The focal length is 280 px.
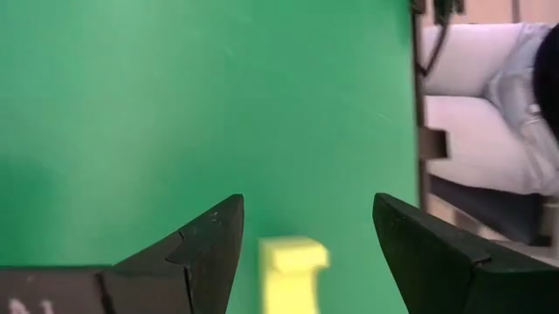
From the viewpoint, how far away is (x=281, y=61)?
0.194m

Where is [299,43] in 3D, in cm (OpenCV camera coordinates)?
(1.2, -8.3, 20.0)

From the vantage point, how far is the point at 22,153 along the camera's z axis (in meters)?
0.137

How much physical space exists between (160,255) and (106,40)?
0.482 ft

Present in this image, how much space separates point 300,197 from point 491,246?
13.1 cm

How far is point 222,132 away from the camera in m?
0.175

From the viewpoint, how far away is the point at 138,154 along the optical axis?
157 millimetres

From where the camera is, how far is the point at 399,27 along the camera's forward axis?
0.774 ft

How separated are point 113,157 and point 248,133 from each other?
7.7 cm

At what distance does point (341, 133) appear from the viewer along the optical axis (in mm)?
207

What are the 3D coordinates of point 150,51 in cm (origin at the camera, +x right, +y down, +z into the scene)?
(-7.6, -6.3, 16.3)

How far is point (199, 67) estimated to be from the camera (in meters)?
0.173

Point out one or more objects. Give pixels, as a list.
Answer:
- yellow block [291, 272]

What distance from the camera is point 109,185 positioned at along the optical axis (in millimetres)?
150

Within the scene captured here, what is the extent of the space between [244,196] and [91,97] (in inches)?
3.98

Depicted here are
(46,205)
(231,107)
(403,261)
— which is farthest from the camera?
(231,107)

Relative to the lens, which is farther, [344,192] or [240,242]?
[344,192]

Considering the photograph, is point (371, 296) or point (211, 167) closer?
point (211, 167)
